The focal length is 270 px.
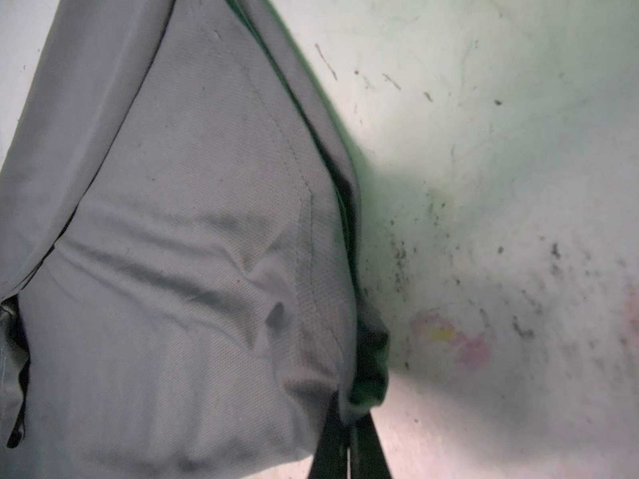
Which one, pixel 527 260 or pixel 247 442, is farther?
pixel 247 442

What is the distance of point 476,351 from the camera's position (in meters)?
0.087

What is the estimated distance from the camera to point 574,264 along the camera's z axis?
73 mm

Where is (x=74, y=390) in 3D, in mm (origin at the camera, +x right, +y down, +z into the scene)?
(-200, 116, 237)

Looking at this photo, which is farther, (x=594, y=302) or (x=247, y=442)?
(x=247, y=442)

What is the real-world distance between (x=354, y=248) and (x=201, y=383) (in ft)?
0.370

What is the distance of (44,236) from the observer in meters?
0.239

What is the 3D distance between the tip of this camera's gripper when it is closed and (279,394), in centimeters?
4.0

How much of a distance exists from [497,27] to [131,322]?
23.5 centimetres

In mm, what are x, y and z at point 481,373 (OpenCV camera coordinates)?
(56, 43, 86)

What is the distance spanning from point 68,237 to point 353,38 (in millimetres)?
252

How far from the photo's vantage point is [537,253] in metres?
0.078

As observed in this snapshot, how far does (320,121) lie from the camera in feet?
0.376

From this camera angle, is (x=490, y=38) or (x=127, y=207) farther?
(x=127, y=207)

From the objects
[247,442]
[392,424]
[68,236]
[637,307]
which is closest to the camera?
[637,307]

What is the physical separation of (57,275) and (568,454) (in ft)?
1.099

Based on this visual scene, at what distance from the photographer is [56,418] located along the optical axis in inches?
10.08

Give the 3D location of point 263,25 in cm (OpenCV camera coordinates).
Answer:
(-2.4, -9.0, 12.8)

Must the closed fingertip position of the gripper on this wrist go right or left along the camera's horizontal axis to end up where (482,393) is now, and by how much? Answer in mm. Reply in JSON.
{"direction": "right", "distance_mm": 48}

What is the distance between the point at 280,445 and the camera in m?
0.123

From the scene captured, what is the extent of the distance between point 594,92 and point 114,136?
0.242 m

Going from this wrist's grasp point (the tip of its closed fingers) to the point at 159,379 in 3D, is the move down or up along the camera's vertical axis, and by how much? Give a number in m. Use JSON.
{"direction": "down", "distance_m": 0.026}

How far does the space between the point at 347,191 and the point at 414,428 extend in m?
0.090

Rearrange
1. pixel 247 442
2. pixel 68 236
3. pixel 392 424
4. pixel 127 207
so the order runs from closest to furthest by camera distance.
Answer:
pixel 392 424, pixel 247 442, pixel 127 207, pixel 68 236

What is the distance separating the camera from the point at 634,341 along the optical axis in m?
0.066

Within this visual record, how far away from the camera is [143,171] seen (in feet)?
0.571

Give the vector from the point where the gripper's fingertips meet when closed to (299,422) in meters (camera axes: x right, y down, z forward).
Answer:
(-0.017, 0.021, 0.025)
